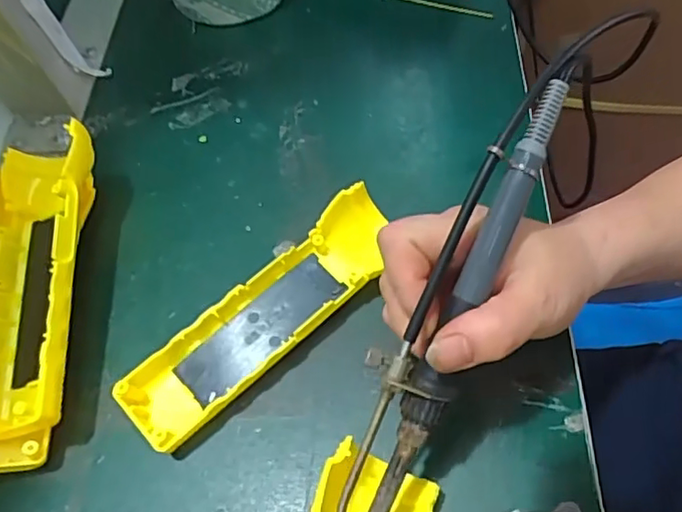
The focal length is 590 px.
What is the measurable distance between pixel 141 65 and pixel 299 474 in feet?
1.034

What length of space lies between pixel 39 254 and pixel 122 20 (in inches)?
8.19

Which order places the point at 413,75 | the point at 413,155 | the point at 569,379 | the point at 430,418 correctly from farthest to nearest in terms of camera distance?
the point at 413,75 → the point at 413,155 → the point at 569,379 → the point at 430,418

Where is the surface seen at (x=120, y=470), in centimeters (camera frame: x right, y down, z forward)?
(-10.0, 10.1, 29.9)

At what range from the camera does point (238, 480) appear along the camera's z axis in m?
0.288

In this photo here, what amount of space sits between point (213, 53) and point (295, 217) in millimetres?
168

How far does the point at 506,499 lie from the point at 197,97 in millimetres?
328

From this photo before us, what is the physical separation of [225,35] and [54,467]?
1.037ft

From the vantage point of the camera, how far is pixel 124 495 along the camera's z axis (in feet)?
0.961

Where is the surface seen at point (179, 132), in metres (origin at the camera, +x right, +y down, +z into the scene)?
(-0.103, -0.082, 0.417)

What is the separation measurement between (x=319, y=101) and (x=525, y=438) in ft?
0.857

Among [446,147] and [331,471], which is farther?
[446,147]

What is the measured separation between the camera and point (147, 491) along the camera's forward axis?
29.2cm

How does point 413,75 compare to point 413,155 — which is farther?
point 413,75

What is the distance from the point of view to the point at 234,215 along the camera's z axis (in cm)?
37.3

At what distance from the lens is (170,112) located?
42.6 cm

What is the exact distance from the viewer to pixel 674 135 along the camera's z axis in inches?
27.48

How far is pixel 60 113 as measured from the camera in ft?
1.405

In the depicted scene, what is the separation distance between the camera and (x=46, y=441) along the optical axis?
0.300 metres

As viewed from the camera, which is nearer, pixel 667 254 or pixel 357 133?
pixel 667 254

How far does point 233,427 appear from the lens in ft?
0.991

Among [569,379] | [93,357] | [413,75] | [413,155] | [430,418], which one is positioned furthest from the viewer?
[413,75]

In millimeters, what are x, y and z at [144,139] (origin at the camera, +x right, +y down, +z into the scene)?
(-124, -76, 416)
